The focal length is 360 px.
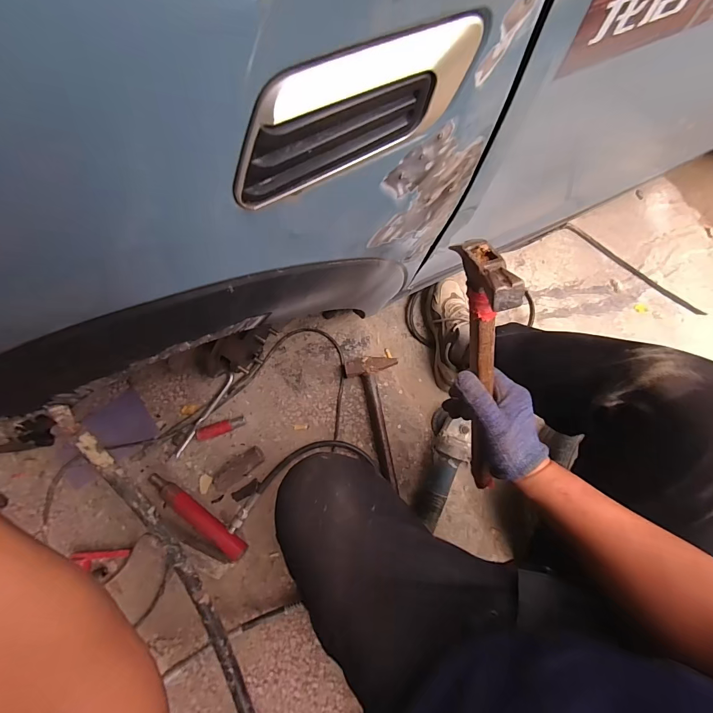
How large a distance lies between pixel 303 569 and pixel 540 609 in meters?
0.28

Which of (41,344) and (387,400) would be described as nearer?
(41,344)

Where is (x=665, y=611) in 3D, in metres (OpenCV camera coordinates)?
(0.260, 0.215, 0.301)

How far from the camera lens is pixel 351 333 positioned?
881 mm

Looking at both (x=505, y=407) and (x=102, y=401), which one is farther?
(x=102, y=401)

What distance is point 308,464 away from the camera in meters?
0.50

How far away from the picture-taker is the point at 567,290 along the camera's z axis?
0.96 metres

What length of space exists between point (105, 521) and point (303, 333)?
62.2 cm

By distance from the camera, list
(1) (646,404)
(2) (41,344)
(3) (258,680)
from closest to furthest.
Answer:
(2) (41,344) < (1) (646,404) < (3) (258,680)

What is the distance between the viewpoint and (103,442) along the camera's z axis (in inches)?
31.87

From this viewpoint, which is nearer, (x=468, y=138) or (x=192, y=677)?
(x=468, y=138)

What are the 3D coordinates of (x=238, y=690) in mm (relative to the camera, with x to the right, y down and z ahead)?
(-161, 456, 487)

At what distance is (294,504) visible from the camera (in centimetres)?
49.1

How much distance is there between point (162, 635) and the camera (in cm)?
74.9

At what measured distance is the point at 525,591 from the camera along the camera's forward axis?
1.266 feet

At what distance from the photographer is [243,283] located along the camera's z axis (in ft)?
1.12

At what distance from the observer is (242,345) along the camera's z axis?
0.73 meters

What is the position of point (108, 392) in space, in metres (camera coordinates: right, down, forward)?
(-0.594, 0.086, 0.857)

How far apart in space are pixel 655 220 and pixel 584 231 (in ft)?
0.86

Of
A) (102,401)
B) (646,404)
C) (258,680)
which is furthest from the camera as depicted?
(102,401)

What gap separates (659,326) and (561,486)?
0.86 meters

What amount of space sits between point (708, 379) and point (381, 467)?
22.78 inches

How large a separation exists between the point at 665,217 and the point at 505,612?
1.31 metres
